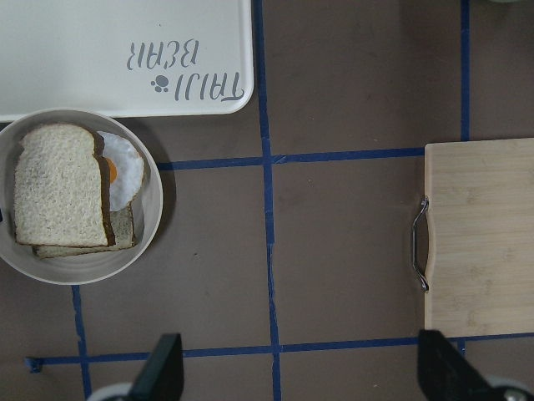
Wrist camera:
**Question:** Tell me the distance between the camera and the bread located at 58,185. In centimeters, please.
**Answer:** Close to 43.0 cm.

**Question:** From the camera's perspective on the wrist, up or down to point at the bread located at 58,185?
**Answer:** Go up.

**Question:** How much more must the gripper move forward for its fingers to be level with the plate located at 83,272 in centimeters?
**Answer:** Estimated 29.0 cm.

**Question:** Does aligning the hand with the plate located at 83,272 involve moving right? Yes or no?
**Answer:** No.

**Question:** The bread located at 58,185, left or right of the fingertips, and how much in centimeters?
**Answer:** Probably 24.6 cm to the left.

